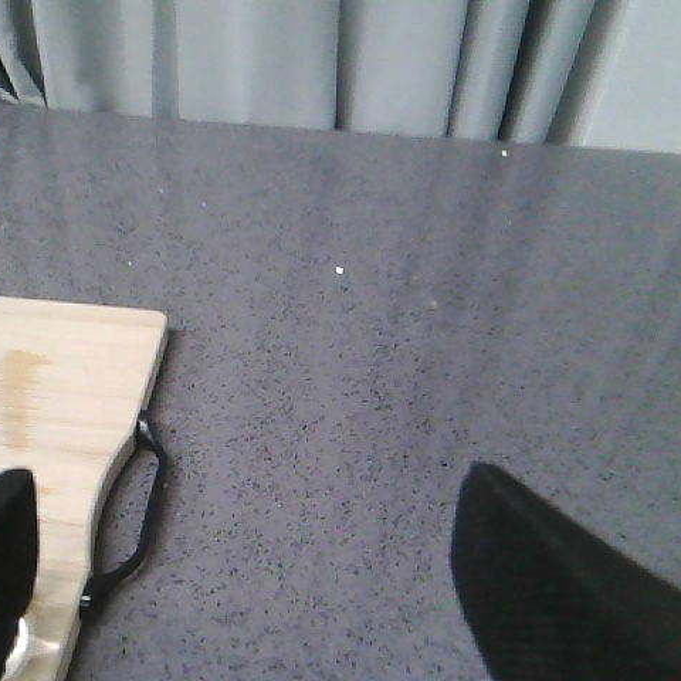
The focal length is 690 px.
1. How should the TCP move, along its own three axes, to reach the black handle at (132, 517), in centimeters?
left: 5.9, down: 13.5, forward: 18.6
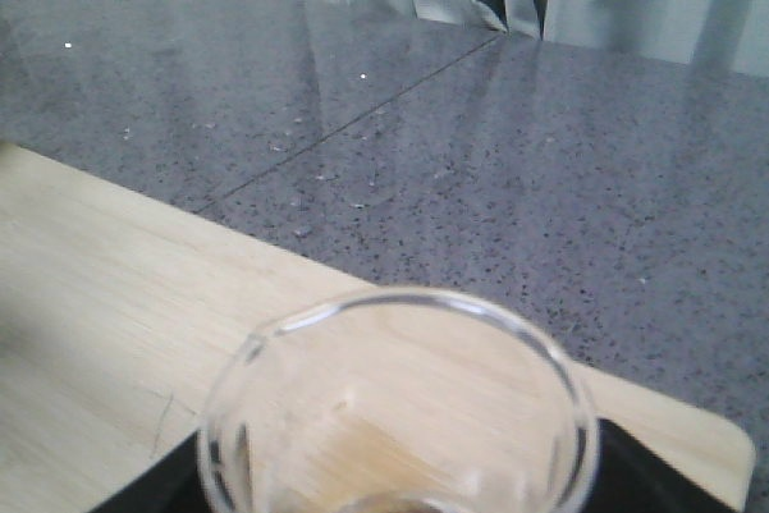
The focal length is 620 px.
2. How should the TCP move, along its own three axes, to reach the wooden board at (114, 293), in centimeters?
left: 9.1, up: 0.4, forward: 8.2
